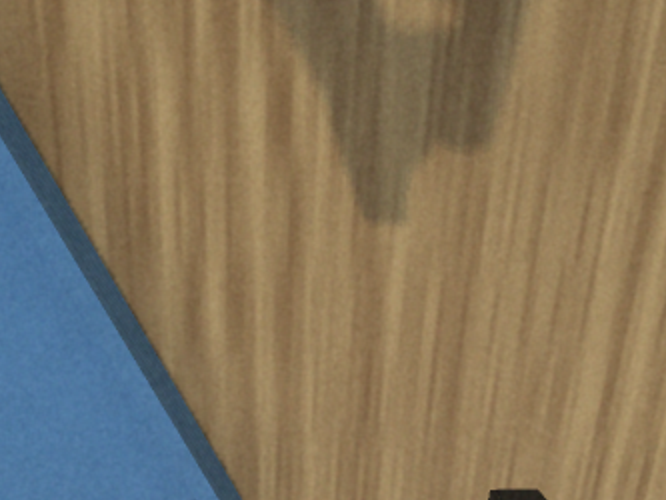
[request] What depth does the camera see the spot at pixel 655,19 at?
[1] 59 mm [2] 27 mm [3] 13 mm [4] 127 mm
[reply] 4
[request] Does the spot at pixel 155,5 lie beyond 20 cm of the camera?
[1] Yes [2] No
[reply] 2
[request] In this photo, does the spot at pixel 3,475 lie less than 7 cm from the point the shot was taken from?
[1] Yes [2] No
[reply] 2
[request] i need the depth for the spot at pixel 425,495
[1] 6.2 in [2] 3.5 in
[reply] 1
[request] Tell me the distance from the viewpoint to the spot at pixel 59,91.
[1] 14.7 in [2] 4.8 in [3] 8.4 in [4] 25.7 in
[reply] 2
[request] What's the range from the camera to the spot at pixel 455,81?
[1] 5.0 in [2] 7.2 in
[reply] 1
